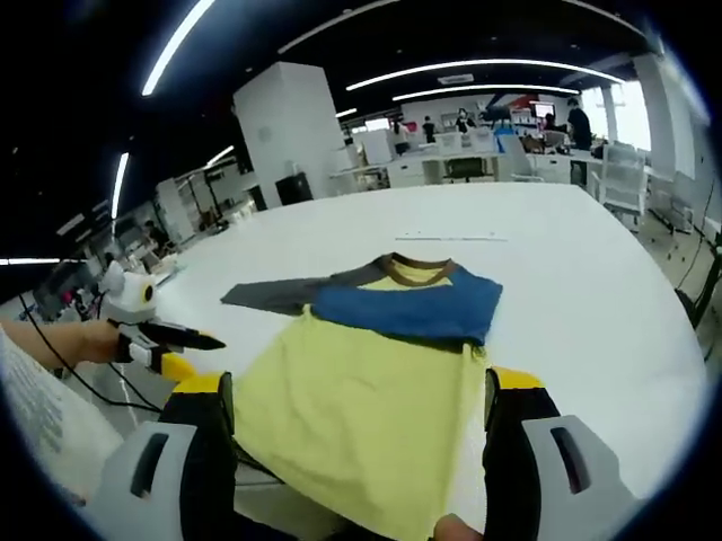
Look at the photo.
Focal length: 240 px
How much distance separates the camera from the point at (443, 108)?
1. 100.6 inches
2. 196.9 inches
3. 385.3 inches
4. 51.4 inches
2.
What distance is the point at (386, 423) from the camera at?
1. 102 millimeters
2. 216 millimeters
2.
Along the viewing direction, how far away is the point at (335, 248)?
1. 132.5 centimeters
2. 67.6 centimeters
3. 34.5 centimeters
2.
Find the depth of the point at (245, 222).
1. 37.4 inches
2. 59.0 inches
2.
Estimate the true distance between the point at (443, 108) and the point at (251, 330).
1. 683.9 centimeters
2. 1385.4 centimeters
1.
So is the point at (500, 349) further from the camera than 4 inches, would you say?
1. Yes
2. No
1.
